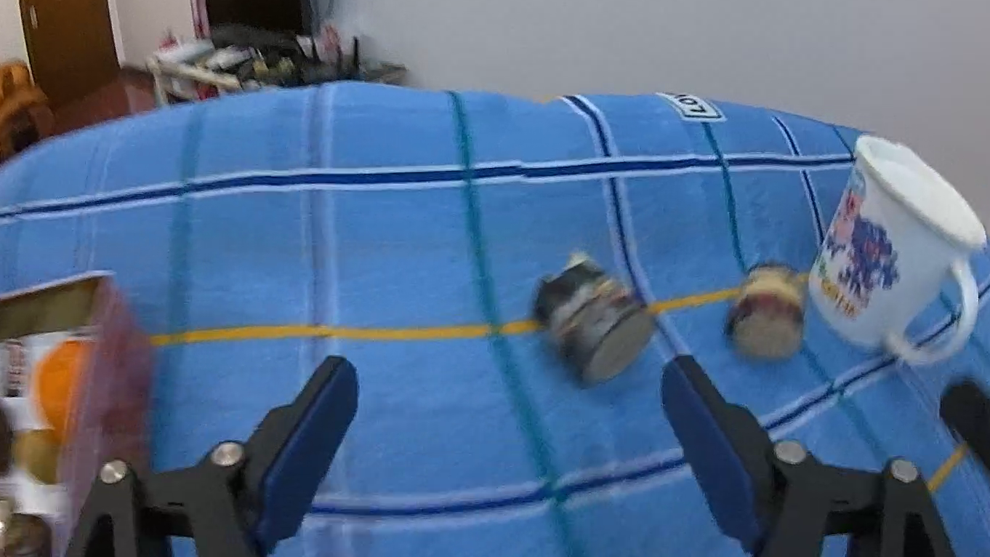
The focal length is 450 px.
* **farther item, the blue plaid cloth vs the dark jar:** the blue plaid cloth
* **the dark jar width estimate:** 39mm
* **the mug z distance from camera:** 164mm
